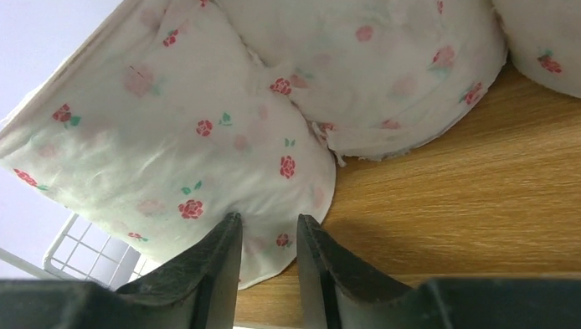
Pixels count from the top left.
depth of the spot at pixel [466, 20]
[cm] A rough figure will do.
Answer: 13
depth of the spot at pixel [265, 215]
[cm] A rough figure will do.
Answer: 15
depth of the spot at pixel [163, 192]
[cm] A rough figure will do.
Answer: 13
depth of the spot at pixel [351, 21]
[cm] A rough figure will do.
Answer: 13
